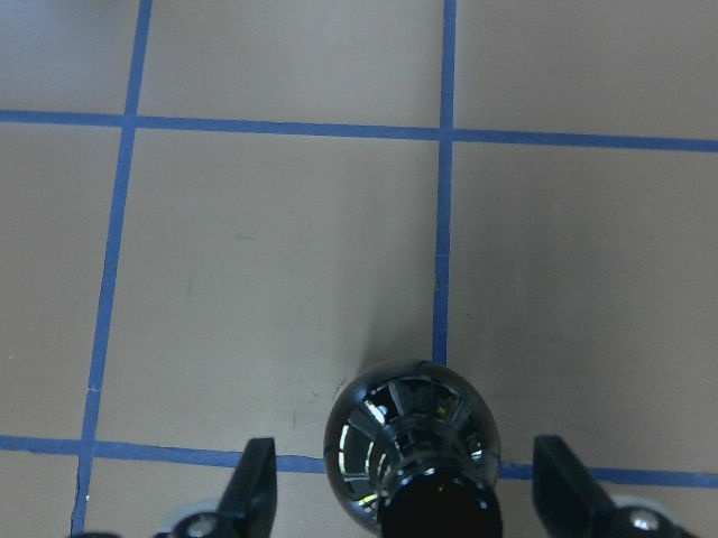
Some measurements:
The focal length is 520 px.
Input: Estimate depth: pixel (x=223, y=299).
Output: 373 mm
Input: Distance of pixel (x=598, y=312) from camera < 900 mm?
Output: yep
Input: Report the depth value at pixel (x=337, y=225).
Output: 381 mm
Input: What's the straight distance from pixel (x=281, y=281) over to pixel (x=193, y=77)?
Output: 174 mm
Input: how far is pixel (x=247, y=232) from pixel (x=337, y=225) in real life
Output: 66 mm
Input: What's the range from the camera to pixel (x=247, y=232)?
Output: 380 mm
